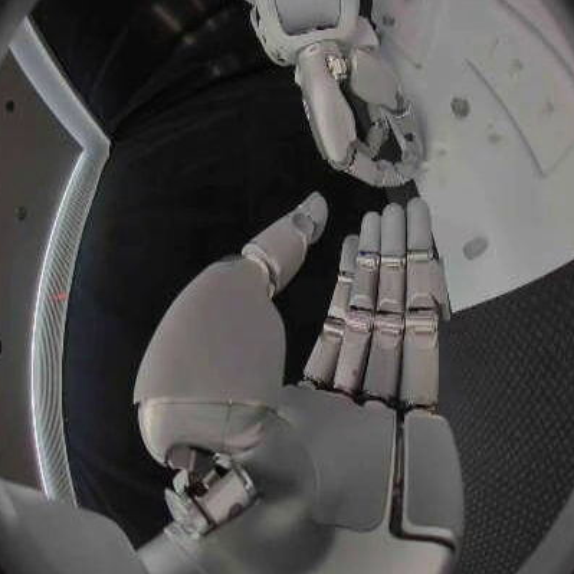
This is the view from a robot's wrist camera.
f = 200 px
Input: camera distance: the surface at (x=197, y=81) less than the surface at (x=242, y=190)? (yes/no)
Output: No.
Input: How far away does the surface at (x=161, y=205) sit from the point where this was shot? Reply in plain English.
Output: Around 85.0 cm.
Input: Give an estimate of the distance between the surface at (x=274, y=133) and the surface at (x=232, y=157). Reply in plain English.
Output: Estimated: 23.8 cm.
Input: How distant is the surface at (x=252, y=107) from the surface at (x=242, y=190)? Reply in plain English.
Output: roughly 58.1 cm
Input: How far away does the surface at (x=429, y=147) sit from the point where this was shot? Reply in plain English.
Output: About 16.7 cm from the camera.
